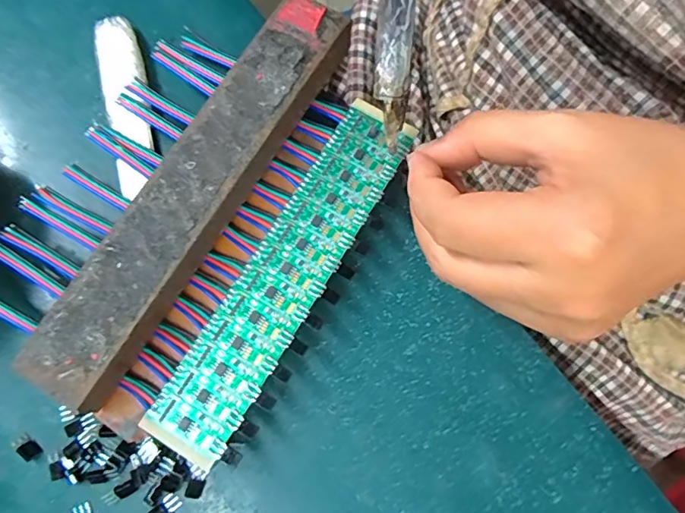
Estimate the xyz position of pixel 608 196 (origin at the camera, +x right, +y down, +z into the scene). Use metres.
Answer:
(0.083, -0.018, 0.155)

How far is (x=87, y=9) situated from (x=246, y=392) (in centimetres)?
21.7

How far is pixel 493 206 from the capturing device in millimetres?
169

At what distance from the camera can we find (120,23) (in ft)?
0.820

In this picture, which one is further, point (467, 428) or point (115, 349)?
point (467, 428)

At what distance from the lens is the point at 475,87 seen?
11.06 inches

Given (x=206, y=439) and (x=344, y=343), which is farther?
(x=344, y=343)

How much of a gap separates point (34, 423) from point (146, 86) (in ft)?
0.522

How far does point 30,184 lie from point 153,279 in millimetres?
103

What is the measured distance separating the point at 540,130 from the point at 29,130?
0.237 m

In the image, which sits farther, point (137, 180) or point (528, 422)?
point (137, 180)

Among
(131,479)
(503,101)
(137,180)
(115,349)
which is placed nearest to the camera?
(115,349)

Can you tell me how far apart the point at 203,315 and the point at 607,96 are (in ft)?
0.703

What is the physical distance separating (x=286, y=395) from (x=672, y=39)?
20.8 centimetres

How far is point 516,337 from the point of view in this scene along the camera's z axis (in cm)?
21.7

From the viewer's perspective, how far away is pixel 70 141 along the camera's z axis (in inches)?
9.57

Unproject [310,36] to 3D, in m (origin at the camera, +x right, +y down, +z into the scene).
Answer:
(-0.014, -0.095, 0.215)

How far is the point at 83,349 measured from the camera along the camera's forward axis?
0.597 ft

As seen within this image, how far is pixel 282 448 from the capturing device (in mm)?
208

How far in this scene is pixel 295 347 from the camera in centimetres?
20.1

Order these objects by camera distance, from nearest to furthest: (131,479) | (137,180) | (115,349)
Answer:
(115,349) < (131,479) < (137,180)

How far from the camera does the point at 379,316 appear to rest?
0.725ft

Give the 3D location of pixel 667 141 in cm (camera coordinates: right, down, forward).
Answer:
(11.3, -4.0, 17.4)
